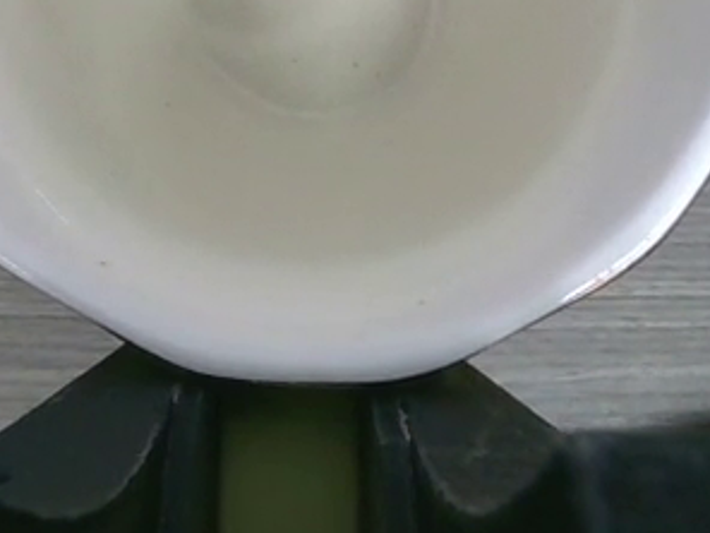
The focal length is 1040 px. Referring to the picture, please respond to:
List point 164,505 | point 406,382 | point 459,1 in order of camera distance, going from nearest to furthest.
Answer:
point 164,505
point 406,382
point 459,1

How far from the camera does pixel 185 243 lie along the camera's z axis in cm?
10.5

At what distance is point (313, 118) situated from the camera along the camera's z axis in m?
0.123

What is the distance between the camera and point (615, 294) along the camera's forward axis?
0.729 ft

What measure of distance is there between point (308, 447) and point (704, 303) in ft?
0.475

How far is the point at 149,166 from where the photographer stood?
0.111m

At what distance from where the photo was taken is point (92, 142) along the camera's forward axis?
0.355 feet

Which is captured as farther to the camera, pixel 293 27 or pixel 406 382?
pixel 293 27

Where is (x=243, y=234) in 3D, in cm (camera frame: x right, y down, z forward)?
(-1.2, -0.4, 10.8)

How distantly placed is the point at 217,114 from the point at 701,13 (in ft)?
0.176

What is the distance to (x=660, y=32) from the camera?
0.104m

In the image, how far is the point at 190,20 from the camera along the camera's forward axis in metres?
0.122

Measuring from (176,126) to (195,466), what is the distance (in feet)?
0.146

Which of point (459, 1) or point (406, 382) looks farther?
point (459, 1)

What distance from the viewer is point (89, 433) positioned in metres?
0.087

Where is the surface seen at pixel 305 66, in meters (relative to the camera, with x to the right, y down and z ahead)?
(-0.006, -0.024, 0.124)

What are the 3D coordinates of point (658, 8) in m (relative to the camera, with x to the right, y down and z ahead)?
(0.031, -0.026, 0.104)

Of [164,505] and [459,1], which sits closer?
[164,505]

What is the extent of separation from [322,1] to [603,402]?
131mm

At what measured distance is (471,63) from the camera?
119 mm

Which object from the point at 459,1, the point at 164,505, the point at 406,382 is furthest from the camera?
the point at 459,1

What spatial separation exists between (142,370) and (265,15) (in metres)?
0.047
